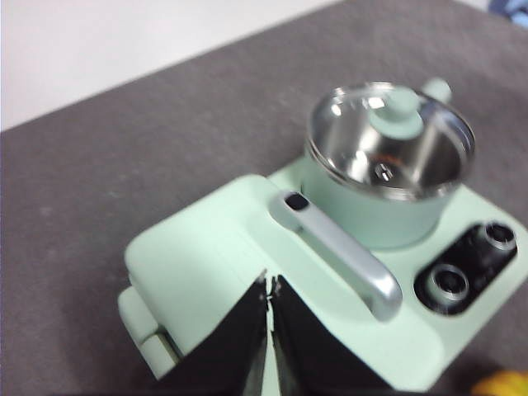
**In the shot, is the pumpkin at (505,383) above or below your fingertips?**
below

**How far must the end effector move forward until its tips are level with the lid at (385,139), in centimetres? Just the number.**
26.6

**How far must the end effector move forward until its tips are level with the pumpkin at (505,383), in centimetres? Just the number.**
13.3

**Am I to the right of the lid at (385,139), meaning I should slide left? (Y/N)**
N

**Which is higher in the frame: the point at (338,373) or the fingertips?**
the fingertips

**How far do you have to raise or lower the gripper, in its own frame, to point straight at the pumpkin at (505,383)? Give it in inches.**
7.2 down

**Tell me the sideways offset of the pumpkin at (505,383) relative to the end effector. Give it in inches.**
7.7 right

